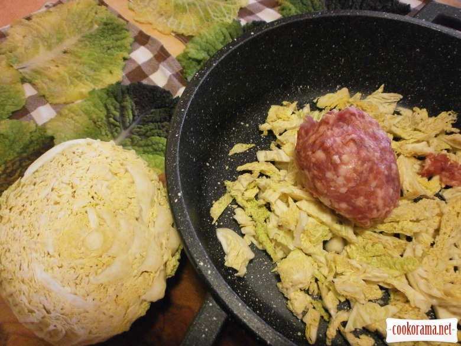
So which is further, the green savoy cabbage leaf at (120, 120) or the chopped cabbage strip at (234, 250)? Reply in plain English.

Of the pair the green savoy cabbage leaf at (120, 120) and the chopped cabbage strip at (234, 250), the one farther out is the green savoy cabbage leaf.

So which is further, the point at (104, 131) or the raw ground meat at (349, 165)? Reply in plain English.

Of the pair the point at (104, 131) and the raw ground meat at (349, 165), the one farther out is the point at (104, 131).

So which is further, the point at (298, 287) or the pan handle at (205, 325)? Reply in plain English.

Of the pair the point at (298, 287) and the pan handle at (205, 325), the one farther out is the point at (298, 287).

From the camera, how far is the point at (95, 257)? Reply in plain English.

Along the camera's viewing axis, the point at (95, 257) is 34cm out.

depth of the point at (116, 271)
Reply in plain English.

The point at (116, 271) lies at roughly 34cm from the camera.

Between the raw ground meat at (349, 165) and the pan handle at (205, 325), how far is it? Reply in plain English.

The straight-line distance between the pan handle at (205, 325) and the raw ground meat at (349, 165) is 16cm.

